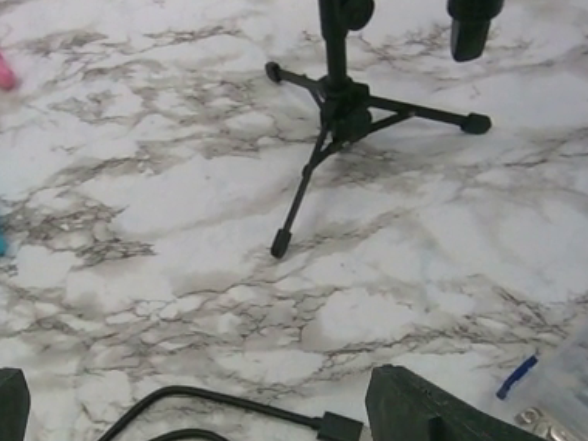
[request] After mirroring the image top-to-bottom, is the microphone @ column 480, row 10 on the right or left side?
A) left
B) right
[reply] B
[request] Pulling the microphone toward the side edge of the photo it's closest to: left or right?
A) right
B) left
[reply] A
